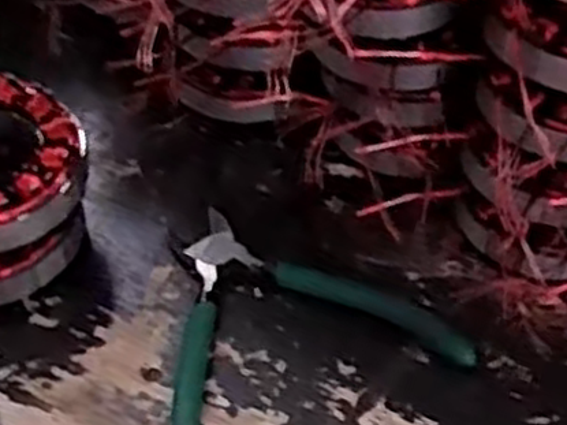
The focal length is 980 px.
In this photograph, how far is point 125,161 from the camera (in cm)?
51.0

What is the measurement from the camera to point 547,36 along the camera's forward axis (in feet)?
1.256

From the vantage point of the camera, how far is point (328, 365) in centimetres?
42.6

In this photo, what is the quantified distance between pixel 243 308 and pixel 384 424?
0.283 feet

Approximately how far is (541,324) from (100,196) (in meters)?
0.226

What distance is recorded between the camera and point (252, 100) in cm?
50.9

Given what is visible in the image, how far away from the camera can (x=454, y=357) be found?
414 millimetres

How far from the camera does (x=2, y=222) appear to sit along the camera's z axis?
0.412 metres

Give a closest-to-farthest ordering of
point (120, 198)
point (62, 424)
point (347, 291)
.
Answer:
point (62, 424), point (347, 291), point (120, 198)

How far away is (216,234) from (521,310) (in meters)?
0.148

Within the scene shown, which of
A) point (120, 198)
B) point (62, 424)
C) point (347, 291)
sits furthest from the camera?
point (120, 198)

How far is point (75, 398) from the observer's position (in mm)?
419

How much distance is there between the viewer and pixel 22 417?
1.354ft

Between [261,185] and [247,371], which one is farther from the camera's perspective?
[261,185]

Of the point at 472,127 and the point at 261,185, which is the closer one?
the point at 472,127

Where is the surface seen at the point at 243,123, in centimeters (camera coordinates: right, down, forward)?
(-2.0, -4.6, 51.1)

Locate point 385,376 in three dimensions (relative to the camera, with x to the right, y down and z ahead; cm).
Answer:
(4.5, 7.1, 42.1)

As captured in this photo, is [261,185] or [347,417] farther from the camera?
[261,185]

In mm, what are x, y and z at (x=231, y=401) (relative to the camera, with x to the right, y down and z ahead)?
(-22, 79, 413)

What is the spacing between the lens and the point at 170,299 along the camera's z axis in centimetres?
45.0

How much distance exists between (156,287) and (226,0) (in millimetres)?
137
